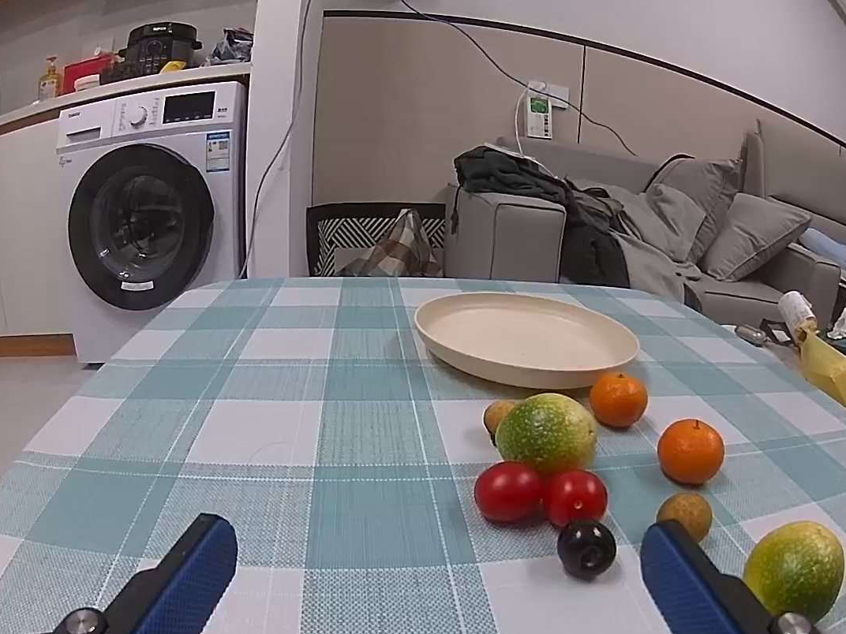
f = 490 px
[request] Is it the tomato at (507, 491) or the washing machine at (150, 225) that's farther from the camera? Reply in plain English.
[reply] In terms of distance to the camera, between the tomato at (507, 491) and the washing machine at (150, 225) the larger belongs to the washing machine.
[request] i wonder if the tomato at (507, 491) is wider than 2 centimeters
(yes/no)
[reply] Yes.
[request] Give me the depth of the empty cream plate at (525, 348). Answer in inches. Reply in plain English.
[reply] From the lens, the empty cream plate at (525, 348) is about 20.4 inches away.
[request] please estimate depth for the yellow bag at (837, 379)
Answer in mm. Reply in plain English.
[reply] Looking through the camera, the yellow bag at (837, 379) is about 690 millimeters away.
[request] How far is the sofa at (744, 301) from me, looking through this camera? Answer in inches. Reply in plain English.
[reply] From the viewpoint of this photo, the sofa at (744, 301) is 60.6 inches away.
